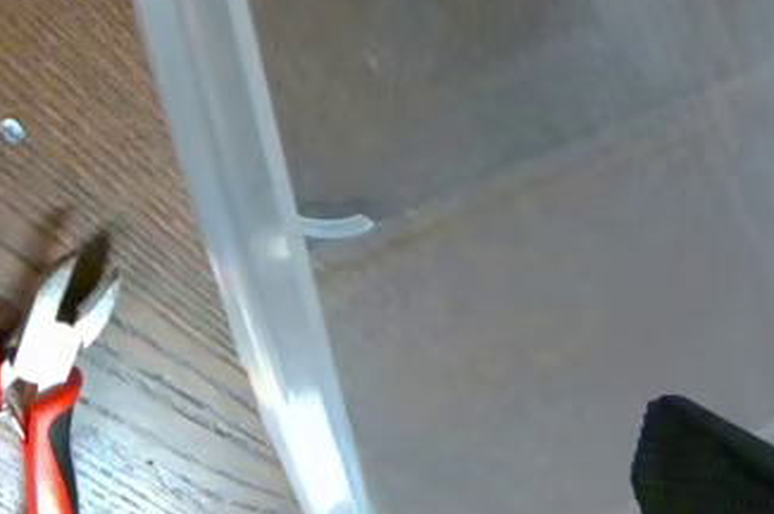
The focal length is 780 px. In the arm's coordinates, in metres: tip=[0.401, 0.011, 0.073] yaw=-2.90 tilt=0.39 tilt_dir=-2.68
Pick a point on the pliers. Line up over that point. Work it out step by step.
Pliers: at (17, 381)
Spot straight below the gripper: (138, 187)
Offset right in the picture ~ -0.030 m
Offset up in the picture ~ -0.039 m
Picture right, in the arm's axes = (cos(yaw), sin(yaw)) = (cos(-2.90), sin(-2.90)) = (-0.971, -0.239)
Picture up, in the arm's axes = (-sin(yaw), cos(yaw)) = (0.239, -0.971)
Move = offset right * picture right + offset up * picture up = -0.030 * (-0.971, -0.239) + (-0.039) * (0.239, -0.971) = (0.020, 0.045) m
Goal = tip + move = (0.401, 0.011) + (0.020, 0.045) = (0.421, 0.056) m
Length of the move = sqrt(0.020**2 + 0.045**2) = 0.049 m
Already lined up (within 0.02 m)? 0.049 >= 0.02, so no
